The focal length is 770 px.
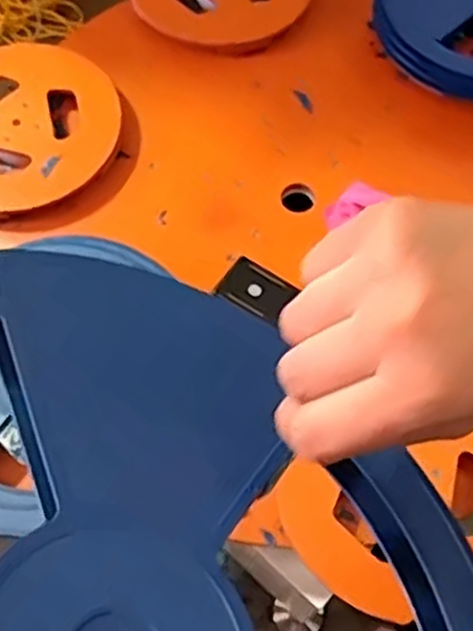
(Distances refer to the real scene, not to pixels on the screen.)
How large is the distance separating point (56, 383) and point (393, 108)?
85.0 centimetres

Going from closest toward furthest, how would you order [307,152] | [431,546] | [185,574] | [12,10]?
[185,574], [431,546], [307,152], [12,10]

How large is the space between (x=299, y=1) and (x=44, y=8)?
76.7 centimetres

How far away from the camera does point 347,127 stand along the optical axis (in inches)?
40.51

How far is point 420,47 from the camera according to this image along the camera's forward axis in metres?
0.976

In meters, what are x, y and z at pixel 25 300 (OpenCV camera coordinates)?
(-0.084, -0.006, 0.308)

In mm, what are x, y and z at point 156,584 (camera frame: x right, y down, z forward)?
(-27, 90, 263)

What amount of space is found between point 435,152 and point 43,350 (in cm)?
84.5

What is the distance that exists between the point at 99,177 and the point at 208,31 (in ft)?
0.905

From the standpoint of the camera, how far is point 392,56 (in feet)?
3.348

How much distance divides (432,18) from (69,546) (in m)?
0.946

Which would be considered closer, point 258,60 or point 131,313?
point 131,313

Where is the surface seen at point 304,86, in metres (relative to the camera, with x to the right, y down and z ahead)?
(0.092, -0.310, 1.037)

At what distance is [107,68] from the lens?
1.042 metres

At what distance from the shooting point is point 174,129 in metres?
1.023

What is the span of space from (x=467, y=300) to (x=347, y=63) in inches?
33.78

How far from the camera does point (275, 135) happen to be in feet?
3.342

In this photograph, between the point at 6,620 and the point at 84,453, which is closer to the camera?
the point at 6,620

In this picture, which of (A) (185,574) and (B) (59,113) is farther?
(B) (59,113)

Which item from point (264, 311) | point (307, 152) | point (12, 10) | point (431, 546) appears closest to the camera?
point (431, 546)

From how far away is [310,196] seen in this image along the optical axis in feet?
3.274

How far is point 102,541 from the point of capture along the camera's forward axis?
265 mm

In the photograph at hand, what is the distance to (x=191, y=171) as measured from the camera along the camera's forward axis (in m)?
0.998
